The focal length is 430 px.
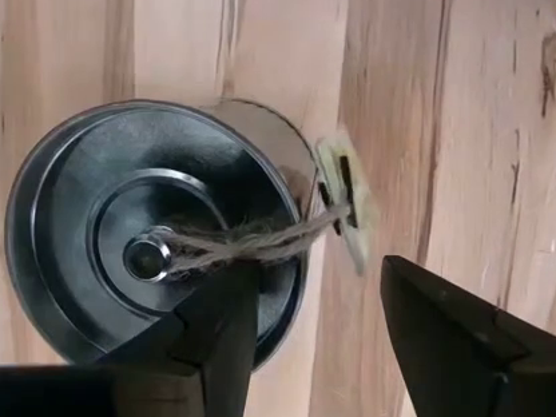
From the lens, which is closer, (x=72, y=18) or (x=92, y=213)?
(x=92, y=213)

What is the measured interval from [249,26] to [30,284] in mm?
121

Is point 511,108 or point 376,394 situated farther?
point 376,394

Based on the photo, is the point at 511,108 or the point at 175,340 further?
the point at 511,108

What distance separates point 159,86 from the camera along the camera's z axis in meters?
0.18

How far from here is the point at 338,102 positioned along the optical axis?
6.82 inches

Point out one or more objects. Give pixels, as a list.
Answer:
- silver tin holder (151,245)

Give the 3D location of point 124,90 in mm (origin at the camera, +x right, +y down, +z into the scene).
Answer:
(-66, -51, 186)

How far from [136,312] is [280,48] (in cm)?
11.2

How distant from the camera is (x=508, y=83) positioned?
165 millimetres

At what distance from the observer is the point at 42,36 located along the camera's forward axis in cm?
18.5

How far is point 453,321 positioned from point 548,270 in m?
0.14

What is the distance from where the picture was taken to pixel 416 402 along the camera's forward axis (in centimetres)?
8.7

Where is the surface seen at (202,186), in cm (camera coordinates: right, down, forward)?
(-2.0, -0.6, 11.6)

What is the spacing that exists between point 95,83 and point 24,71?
0.109ft

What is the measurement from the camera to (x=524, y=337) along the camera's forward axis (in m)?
0.06

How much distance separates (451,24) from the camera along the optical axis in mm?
162

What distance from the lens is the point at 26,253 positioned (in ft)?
0.41
